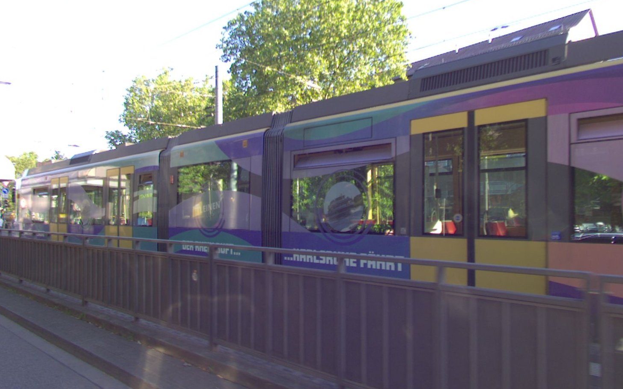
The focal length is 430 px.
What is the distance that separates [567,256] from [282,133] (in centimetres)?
429

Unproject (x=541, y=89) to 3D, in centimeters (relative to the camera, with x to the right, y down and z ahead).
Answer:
(236, -104, 451)

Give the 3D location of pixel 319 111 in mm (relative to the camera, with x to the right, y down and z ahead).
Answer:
(116, -1271, 6762)

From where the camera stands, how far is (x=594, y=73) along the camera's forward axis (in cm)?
428

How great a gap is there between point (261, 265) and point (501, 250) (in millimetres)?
3935

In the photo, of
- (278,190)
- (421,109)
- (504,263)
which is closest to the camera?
(504,263)

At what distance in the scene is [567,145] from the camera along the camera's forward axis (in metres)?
4.36

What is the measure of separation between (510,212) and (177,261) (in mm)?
6535

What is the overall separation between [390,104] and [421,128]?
59cm

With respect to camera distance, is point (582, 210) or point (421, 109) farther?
point (421, 109)

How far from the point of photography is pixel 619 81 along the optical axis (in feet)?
13.6

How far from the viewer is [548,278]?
436 centimetres

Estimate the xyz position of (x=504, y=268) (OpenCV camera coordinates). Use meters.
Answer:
(2.07, 0.77, 4.66)

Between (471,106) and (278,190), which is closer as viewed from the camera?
(471,106)

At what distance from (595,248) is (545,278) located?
0.53 m

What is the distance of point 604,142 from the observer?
416 centimetres

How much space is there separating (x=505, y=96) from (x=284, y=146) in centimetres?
333

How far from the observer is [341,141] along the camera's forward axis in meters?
6.16

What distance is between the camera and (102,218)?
37.2 feet

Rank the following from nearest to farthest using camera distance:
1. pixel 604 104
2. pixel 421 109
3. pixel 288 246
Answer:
1. pixel 604 104
2. pixel 421 109
3. pixel 288 246

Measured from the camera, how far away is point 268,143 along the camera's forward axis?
7160mm

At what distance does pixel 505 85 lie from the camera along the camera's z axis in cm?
480

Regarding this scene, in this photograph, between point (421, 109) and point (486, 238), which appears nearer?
point (486, 238)
